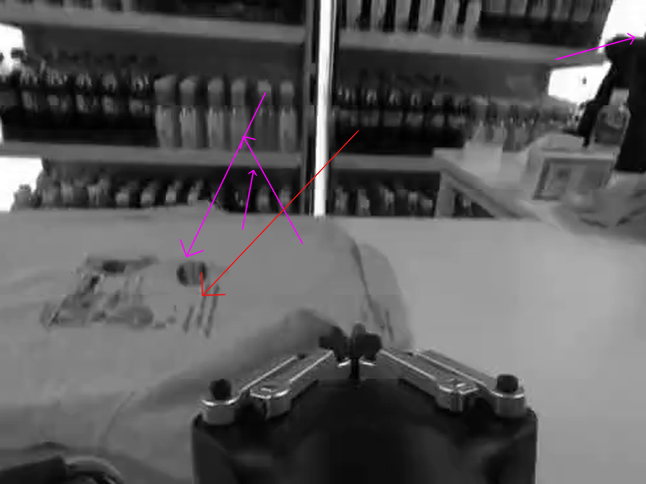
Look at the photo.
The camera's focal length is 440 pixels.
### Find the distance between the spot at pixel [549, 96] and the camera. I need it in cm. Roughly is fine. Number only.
157

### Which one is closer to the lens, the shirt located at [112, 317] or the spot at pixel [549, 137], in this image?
shirt located at [112, 317]

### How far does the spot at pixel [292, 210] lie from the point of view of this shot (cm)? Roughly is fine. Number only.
144

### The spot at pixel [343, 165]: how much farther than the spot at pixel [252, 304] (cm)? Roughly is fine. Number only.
94

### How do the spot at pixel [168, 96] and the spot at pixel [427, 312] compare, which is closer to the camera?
spot at pixel [427, 312]

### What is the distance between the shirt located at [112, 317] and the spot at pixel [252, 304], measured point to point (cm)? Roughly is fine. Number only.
12

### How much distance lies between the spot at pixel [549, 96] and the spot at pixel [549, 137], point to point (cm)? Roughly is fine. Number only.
84

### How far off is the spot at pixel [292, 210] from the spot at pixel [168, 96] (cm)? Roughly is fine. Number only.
50

